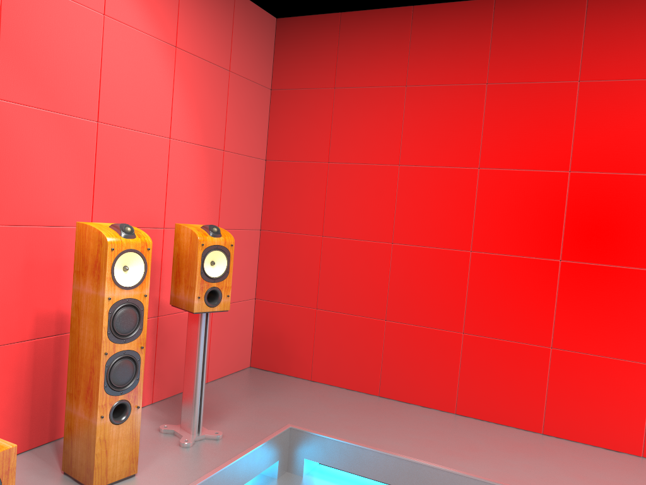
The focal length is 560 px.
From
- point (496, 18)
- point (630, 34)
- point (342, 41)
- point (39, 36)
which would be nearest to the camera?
point (39, 36)

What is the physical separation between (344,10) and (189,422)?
2739mm

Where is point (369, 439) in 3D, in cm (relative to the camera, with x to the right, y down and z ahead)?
(24, 103, 293)

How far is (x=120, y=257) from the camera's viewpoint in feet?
7.15

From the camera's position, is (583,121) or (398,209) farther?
(398,209)

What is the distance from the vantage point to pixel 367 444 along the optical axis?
286cm

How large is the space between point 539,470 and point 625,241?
1283 mm

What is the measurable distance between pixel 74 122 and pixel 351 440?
2053mm

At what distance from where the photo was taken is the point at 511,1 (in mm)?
3252

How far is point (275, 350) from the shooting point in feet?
13.1

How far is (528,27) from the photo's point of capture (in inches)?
126

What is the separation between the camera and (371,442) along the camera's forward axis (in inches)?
114

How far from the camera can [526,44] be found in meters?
3.22

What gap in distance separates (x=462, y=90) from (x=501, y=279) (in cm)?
116

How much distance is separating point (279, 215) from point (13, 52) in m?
2.03

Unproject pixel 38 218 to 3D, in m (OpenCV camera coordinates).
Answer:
(-1.23, -0.11, 2.42)

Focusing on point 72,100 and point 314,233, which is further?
point 314,233

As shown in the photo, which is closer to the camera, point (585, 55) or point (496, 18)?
point (585, 55)

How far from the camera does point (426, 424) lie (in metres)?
3.21

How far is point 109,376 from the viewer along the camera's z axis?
7.18 feet

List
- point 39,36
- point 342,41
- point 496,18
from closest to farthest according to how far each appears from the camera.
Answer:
1. point 39,36
2. point 496,18
3. point 342,41

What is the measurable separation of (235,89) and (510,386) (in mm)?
2491

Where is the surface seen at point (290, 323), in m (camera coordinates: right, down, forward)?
(-0.23, 0.57, 3.92)
